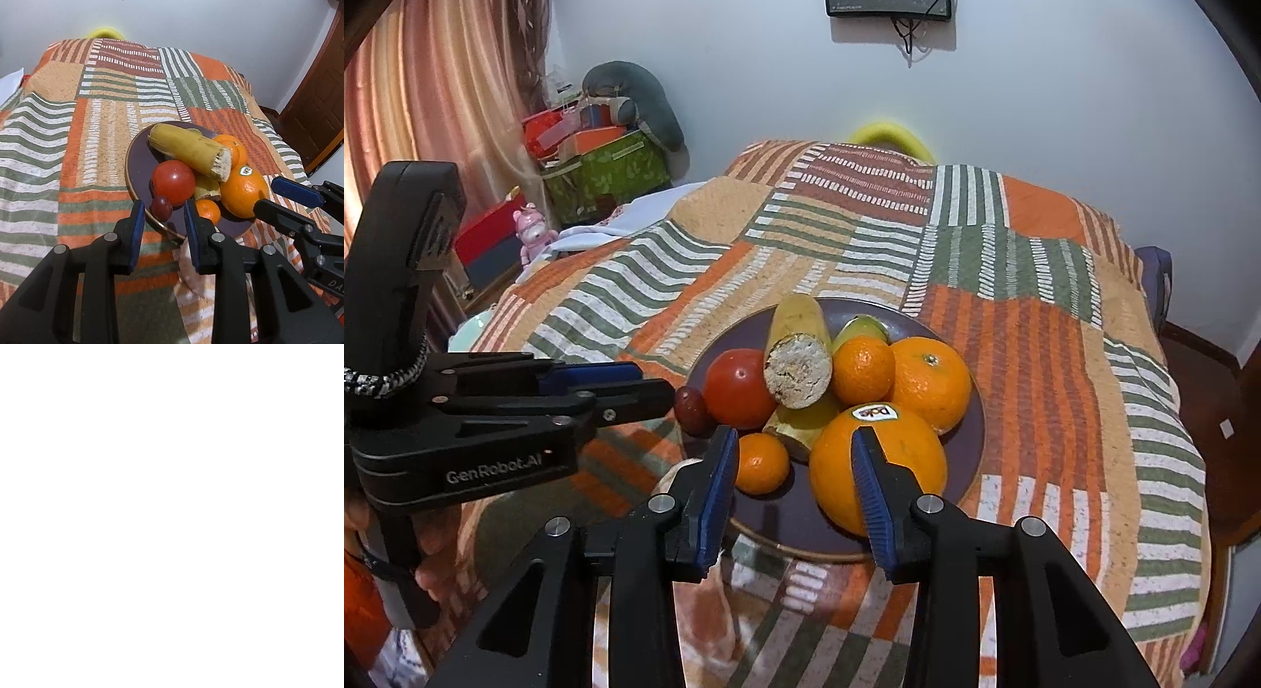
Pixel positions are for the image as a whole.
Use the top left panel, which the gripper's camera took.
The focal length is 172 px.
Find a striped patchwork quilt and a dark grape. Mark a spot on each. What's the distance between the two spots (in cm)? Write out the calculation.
Striped patchwork quilt: at (53, 154), depth ~ 18.8 cm
Dark grape: at (161, 207), depth ~ 15.1 cm
Offset across the image ~ 15.0 cm
Depth offset = 18.8 - 15.1 = 3.7 cm
Distance = sqrt(offset across the image**2 + depth offset**2) = sqrt(15.0**2 + 3.7**2) = 15.4 cm
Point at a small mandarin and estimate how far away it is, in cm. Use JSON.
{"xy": [208, 210], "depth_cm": 16.7}
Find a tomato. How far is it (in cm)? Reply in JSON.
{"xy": [173, 182], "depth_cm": 16.6}
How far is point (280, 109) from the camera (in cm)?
181.5
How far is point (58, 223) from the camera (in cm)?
14.2
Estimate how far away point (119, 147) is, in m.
0.23
